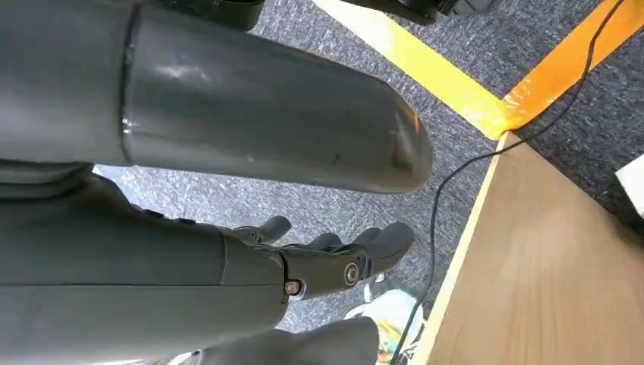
(1) How far is the spot at pixel (535, 42) located from the spot at pixel (221, 198) in centimeters? Leave out the unit.
Solution: 99.2
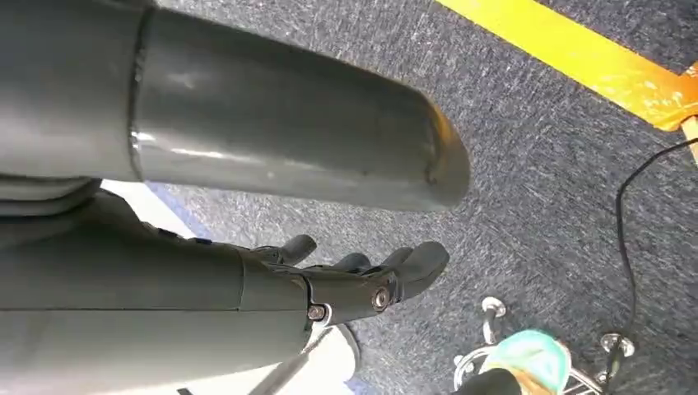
(2) How far is the spot at pixel (422, 324) located from the spot at pixel (366, 56) in centimeters? Leave out the unit.
Solution: 71.3
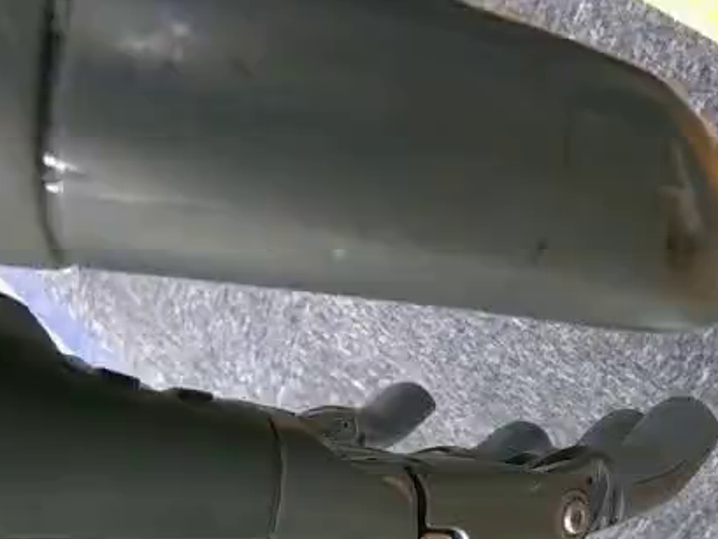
(3) How far is the spot at pixel (487, 359) located from the spot at pixel (462, 344) in centimeters? Leave out the unit.
Solution: 3.9
